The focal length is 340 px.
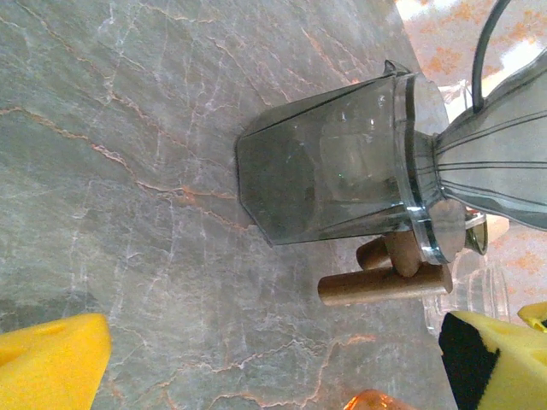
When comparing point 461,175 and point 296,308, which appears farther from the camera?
point 296,308

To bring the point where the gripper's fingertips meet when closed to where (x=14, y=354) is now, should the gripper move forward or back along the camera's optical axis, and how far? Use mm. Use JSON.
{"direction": "back", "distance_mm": 23}

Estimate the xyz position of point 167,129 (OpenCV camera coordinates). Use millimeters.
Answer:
(-51, -38, 168)

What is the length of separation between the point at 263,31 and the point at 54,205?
0.191 meters

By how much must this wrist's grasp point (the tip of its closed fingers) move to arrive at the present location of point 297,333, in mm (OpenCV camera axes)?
(17, 51, 132)

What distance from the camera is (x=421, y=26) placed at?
562mm

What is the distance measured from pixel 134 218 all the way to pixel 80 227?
23mm

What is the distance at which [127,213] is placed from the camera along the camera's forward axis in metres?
0.147

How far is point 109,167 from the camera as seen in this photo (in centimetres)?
14.3

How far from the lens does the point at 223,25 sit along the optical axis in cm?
21.1

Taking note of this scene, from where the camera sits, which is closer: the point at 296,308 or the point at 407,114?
the point at 407,114

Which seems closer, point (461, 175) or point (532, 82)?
point (532, 82)

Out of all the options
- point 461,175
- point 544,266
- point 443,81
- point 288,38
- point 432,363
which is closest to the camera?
point 461,175

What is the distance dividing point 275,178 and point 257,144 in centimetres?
2.1

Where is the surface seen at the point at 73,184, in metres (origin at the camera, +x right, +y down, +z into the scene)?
(-0.077, -0.009, 0.131)

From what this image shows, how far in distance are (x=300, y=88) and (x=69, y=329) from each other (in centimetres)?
24.1

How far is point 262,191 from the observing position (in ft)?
0.622

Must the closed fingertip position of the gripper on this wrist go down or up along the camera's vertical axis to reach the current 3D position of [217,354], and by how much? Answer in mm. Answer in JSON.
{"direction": "down", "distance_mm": 43}

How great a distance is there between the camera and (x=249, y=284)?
0.197 meters

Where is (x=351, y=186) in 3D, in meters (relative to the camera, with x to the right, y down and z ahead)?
(0.039, -0.009, 0.160)

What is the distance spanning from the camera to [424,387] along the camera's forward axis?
0.398 meters

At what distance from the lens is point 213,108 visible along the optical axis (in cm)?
19.4

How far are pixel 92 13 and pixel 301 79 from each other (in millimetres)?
168

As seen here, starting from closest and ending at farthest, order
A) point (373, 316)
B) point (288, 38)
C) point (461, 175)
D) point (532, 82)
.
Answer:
point (532, 82), point (461, 175), point (288, 38), point (373, 316)

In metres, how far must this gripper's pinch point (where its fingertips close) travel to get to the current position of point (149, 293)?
0.078

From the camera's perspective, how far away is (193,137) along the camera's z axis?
0.181m

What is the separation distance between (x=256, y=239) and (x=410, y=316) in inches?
10.95
